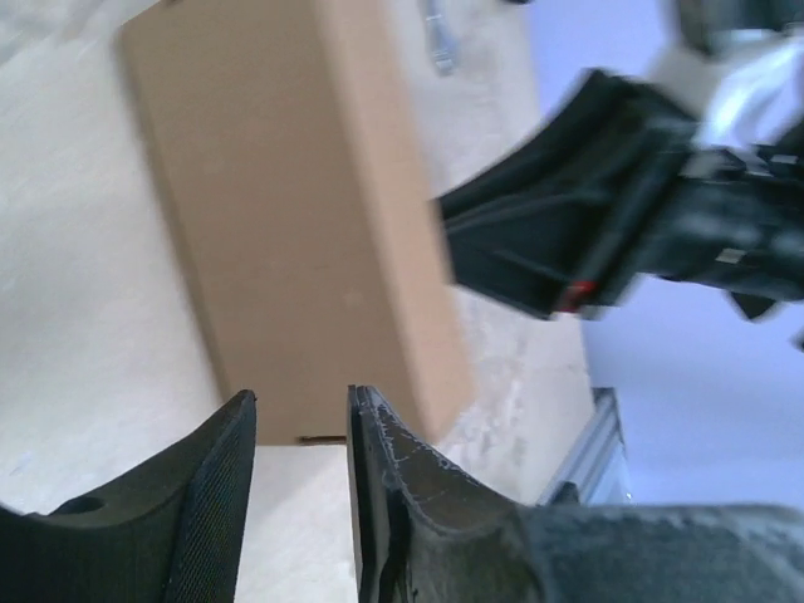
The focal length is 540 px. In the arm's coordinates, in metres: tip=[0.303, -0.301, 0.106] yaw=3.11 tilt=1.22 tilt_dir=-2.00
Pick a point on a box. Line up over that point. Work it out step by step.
Box: at (271, 99)
Spot straight below the gripper: (136, 401)
Gap right in the picture ≈ 0.003 m
Gap up in the picture ≈ 0.102 m
Picture right, in the arm's axes = (cos(yaw), sin(yaw)) = (cos(3.11), sin(3.11)) = (-1.000, 0.032)
Picture up, in the arm's axes = (-sin(yaw), cos(yaw)) = (-0.032, -1.000)
Move = gap right * picture right + gap up * picture up = 0.003 * (-1.000, 0.032) + 0.102 * (-0.032, -1.000) = (-0.006, -0.102) m
Goal = tip + move = (0.303, -0.301) + (-0.006, -0.102) = (0.297, -0.403) m
Distance to move = sqrt((-0.006)^2 + (-0.102)^2) = 0.102 m
Lined up to begin with (within 0.02 m)? 0.102 >= 0.02, so no
